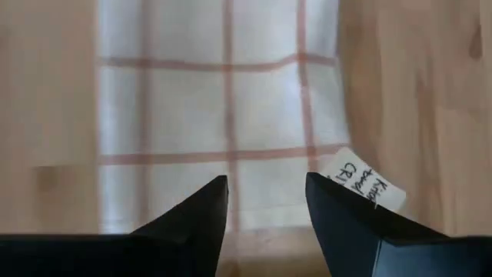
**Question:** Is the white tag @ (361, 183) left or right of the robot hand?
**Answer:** Right

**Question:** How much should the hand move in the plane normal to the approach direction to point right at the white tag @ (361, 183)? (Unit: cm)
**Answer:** Right: 7.4 cm, then down: 3.7 cm

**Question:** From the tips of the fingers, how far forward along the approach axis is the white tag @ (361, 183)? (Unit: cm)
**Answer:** Around 6.6 cm

